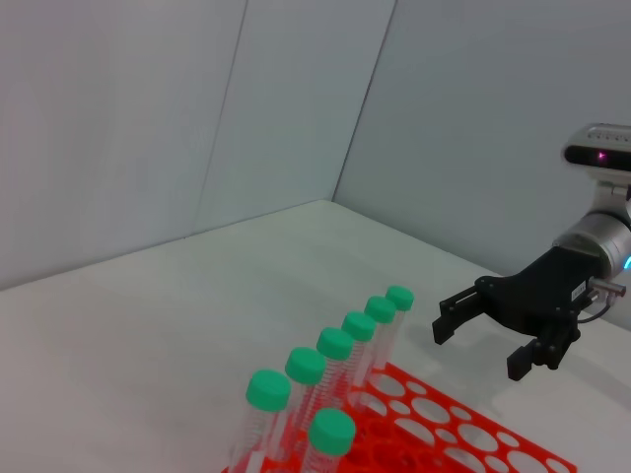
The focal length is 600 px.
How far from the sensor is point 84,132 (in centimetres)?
49.6

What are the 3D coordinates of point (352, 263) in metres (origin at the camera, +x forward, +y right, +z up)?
(0.792, 0.057, -0.032)

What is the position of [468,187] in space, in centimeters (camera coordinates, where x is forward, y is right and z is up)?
(93.3, 24.7, 8.0)

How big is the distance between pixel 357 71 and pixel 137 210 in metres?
0.45

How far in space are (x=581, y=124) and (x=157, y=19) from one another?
2.019 ft

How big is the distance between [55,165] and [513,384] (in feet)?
1.57

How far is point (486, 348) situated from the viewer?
0.68 metres

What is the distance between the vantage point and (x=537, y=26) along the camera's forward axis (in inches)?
33.64

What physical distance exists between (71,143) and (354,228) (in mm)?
518

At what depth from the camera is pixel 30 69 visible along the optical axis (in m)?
0.43

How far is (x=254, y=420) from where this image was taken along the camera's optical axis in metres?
0.28

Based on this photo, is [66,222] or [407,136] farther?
[407,136]

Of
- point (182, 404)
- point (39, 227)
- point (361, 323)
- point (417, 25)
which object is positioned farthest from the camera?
point (417, 25)

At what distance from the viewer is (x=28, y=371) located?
414 millimetres

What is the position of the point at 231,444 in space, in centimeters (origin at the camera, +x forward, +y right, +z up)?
(40.7, -5.2, -13.9)

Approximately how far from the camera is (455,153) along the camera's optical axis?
93.2cm

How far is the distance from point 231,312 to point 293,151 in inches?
12.76

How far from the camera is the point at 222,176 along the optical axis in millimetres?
701

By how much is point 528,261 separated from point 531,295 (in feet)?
1.52

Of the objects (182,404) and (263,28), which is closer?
(182,404)

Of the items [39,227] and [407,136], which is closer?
[39,227]

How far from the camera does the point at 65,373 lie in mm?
423

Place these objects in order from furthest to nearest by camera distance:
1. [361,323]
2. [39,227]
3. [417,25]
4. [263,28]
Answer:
[417,25], [263,28], [39,227], [361,323]
